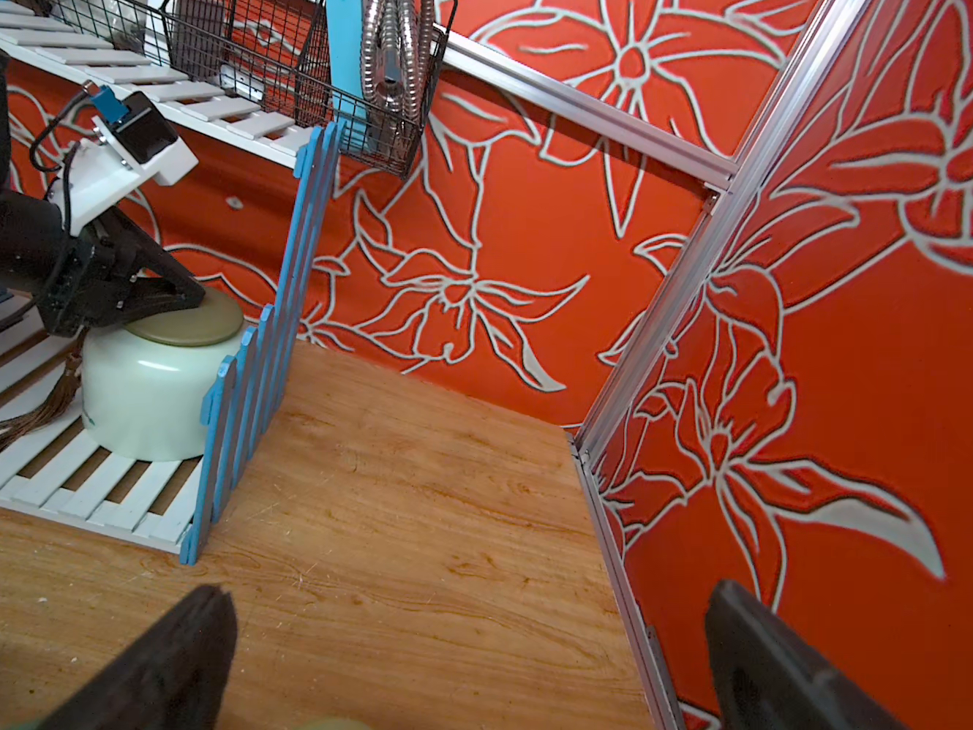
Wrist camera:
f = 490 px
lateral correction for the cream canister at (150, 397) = left
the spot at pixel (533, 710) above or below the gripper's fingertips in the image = below
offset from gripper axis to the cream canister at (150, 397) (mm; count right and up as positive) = (-249, -128)
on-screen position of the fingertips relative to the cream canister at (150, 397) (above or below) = below
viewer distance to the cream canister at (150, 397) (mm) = 385
